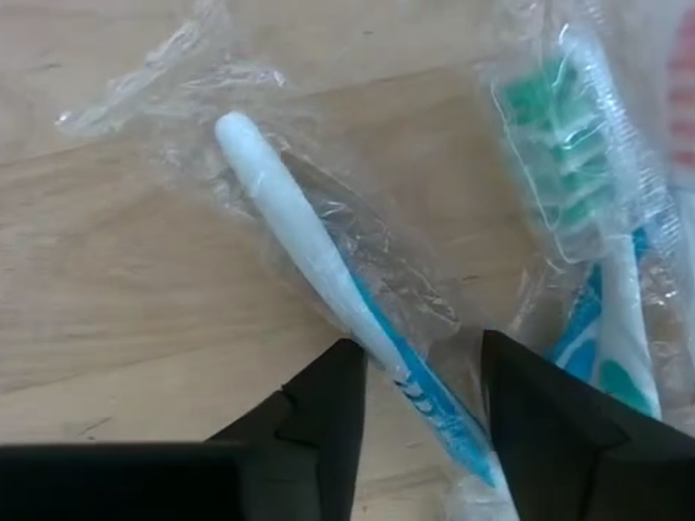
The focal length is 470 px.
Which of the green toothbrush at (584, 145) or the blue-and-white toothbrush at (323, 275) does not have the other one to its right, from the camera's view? the green toothbrush
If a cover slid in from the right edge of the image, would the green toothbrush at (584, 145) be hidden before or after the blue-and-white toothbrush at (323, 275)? before
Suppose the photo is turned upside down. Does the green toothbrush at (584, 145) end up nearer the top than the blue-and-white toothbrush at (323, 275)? no
